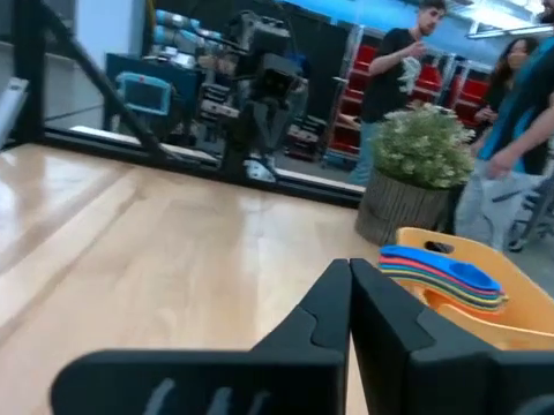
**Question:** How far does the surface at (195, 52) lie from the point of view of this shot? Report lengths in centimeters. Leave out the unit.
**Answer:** 267.5

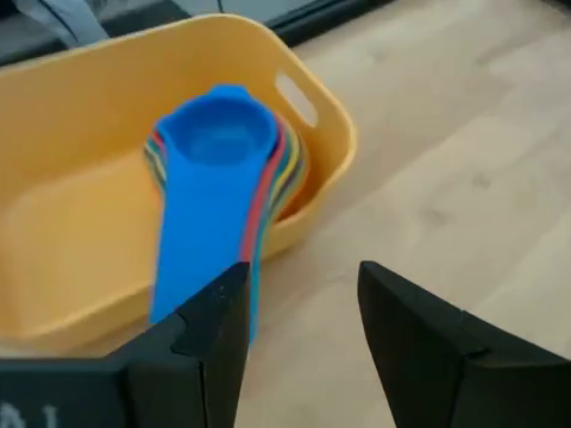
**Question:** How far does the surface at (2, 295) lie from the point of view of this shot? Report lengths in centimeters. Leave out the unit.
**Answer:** 20.8

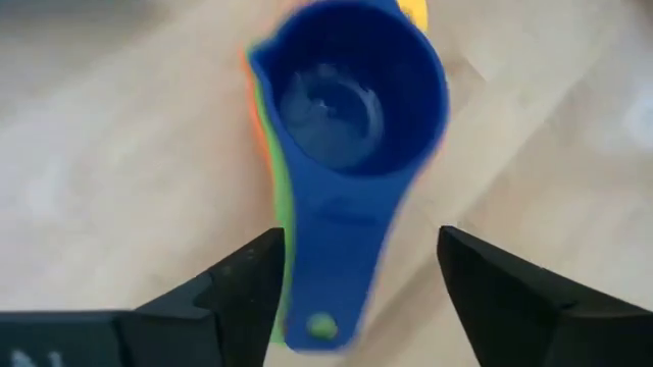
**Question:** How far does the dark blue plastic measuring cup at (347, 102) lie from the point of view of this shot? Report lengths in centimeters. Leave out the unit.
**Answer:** 17.1

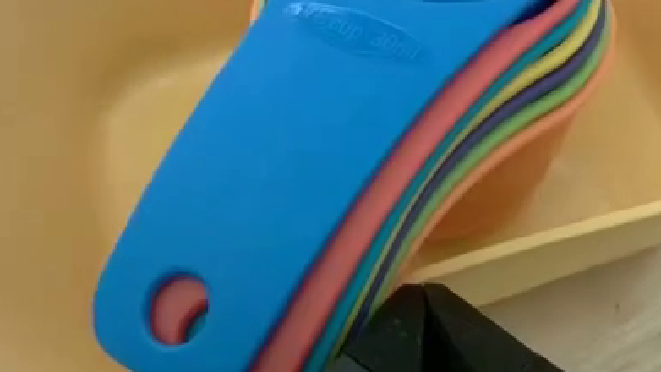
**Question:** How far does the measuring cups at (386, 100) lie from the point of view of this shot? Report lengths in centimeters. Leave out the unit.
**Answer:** 8.9

